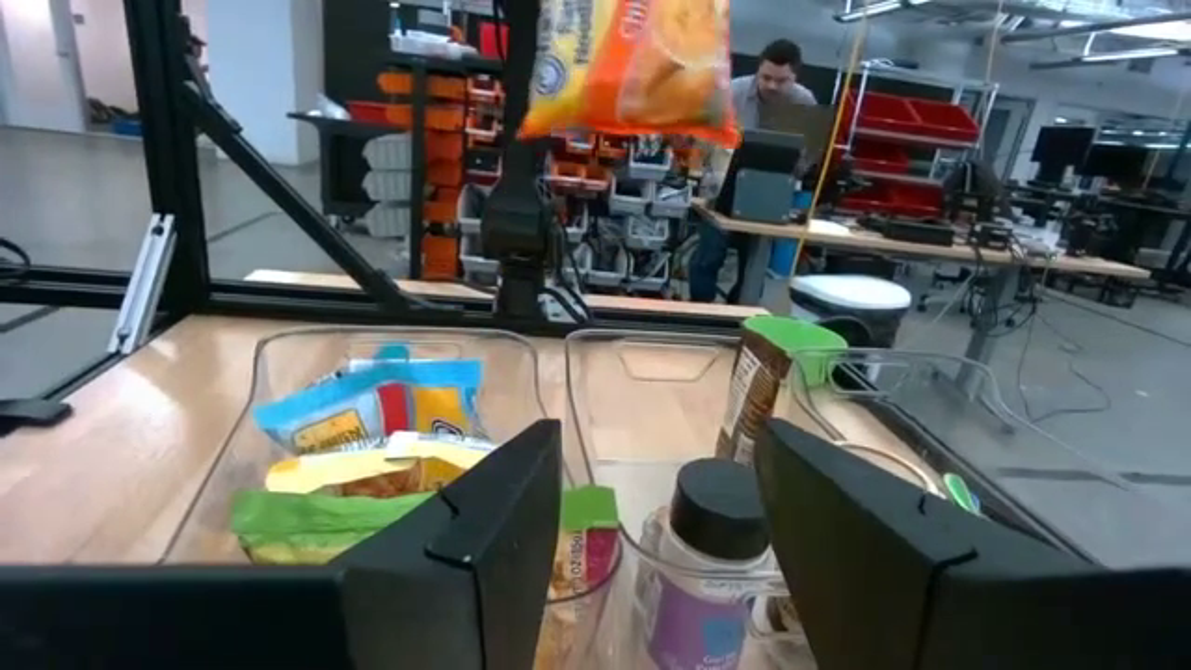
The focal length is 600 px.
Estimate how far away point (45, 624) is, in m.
0.04
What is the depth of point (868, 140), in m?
4.40
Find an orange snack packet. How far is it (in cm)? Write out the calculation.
Position in the image: (629, 66)
Edge pixels: (535, 73), (728, 73)
Size in pixels = 728 - 535 = 193 px
Physical size: about 10.6 cm
Depth = focal length * physical size / size in pixels = 600 * 10.6 / 193 = 33.0 cm
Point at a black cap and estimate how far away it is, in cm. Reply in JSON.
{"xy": [717, 510], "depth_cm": 24.4}
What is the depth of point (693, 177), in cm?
236.8
